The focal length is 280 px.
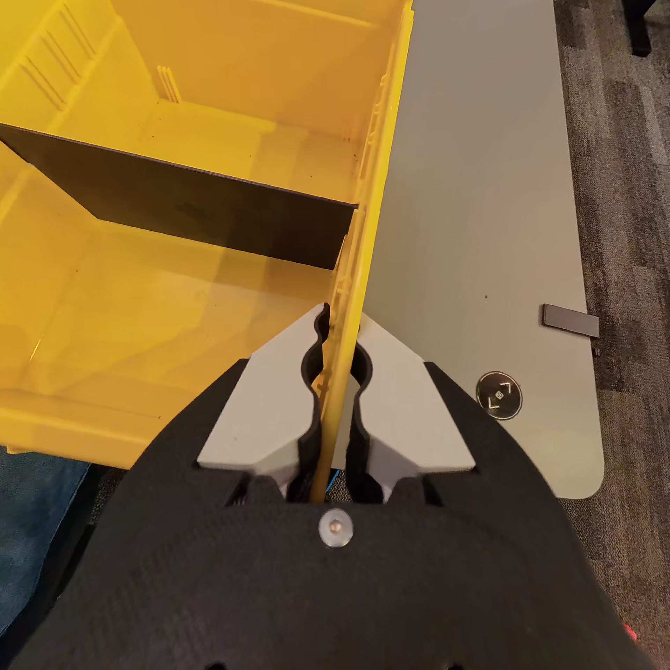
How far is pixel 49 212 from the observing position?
0.18m

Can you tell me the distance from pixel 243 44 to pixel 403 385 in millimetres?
267

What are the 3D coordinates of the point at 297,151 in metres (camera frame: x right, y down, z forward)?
(-0.032, -0.157, 0.241)

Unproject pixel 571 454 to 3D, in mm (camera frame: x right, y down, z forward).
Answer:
(167, 84, 198)

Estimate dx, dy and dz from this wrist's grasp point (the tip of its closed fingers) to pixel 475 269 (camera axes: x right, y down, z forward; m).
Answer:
(0.115, -0.039, 0.079)

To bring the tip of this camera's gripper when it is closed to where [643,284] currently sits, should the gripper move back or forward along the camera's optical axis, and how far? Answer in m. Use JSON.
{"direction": "forward", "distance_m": 0.913}

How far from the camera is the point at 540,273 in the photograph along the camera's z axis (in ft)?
0.77

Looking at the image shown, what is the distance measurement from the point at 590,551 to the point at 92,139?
53.18 inches

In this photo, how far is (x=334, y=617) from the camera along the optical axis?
0.132 ft

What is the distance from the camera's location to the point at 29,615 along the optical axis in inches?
10.24

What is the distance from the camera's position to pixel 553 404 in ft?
0.68

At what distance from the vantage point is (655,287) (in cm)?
106.6

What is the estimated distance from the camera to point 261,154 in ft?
0.78

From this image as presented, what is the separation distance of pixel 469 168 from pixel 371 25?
0.13 metres

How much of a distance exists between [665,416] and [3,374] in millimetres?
1540

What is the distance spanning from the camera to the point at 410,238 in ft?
0.77

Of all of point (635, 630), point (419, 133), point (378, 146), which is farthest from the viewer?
point (635, 630)

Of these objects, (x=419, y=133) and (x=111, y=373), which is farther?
(x=419, y=133)

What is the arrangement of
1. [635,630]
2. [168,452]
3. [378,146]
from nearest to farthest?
[168,452] < [378,146] < [635,630]

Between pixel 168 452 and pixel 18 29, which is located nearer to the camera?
pixel 168 452

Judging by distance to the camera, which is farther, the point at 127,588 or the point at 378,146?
the point at 378,146

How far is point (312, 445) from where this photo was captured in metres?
0.07

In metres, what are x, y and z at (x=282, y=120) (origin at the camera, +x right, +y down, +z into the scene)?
(-0.046, -0.187, 0.245)

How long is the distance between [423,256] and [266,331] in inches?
5.49

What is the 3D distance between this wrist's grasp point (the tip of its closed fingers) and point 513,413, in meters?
0.16

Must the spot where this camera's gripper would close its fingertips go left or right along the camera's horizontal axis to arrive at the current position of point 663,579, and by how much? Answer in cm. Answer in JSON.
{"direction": "right", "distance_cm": 95.6}

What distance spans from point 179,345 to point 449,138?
29.8 cm
